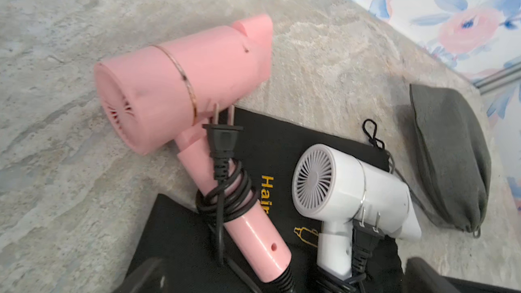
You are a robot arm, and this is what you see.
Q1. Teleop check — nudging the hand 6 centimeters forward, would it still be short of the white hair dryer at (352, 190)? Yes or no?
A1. Yes

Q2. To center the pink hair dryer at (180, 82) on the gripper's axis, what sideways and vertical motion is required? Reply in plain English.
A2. Needs 7.3 centimeters left and 2.1 centimeters up to point at the pink hair dryer at (180, 82).

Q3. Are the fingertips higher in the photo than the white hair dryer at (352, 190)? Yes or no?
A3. No.

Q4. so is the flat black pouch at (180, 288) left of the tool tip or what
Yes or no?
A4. Yes

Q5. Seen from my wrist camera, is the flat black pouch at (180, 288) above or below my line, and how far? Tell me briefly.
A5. A correction of 10.8 centimeters down.

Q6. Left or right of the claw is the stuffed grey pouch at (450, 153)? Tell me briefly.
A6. The answer is right.

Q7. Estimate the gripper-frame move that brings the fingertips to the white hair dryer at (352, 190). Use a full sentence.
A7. Move the gripper 6.1 centimeters right, 8.3 centimeters down and 13.1 centimeters forward.

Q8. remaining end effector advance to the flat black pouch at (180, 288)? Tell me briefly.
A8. Approximately 6.2 centimeters.

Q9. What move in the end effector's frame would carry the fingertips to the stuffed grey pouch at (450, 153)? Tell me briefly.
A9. Go 25.2 centimeters right, 15.0 centimeters down and 28.4 centimeters forward.

